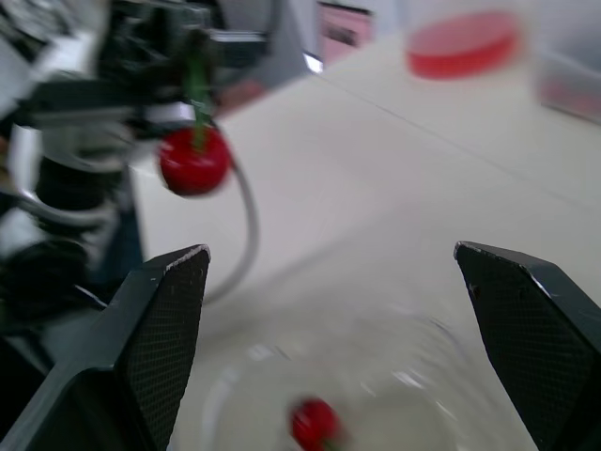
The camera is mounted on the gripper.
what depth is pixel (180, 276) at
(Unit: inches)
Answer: ~3.1 in
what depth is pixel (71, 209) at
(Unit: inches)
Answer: ~11.4 in
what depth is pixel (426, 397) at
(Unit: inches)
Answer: ~9.9 in
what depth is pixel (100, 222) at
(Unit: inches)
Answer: ~12.3 in
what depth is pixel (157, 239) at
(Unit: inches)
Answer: ~19.7 in
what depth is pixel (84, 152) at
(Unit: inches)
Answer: ~10.3 in
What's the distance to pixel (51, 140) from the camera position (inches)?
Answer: ~9.8 in
